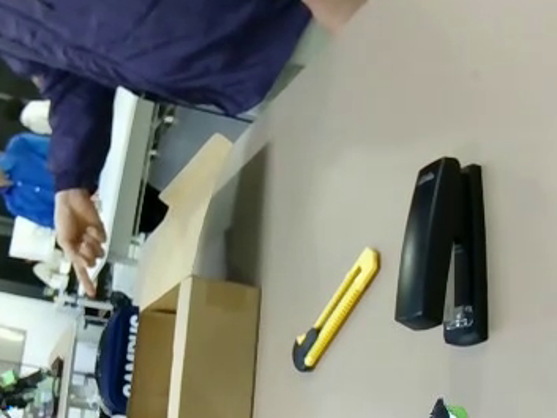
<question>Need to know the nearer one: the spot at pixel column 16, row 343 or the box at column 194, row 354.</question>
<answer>The box at column 194, row 354, it seems.</answer>
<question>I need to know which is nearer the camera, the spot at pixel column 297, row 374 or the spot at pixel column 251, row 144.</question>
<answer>The spot at pixel column 297, row 374, I think.</answer>
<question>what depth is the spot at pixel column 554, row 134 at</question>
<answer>Looks like 12.8 in.</answer>
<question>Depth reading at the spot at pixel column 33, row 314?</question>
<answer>Around 233.8 in.</answer>
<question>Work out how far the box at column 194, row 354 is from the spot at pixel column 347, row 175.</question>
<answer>It's about 9.8 in.</answer>
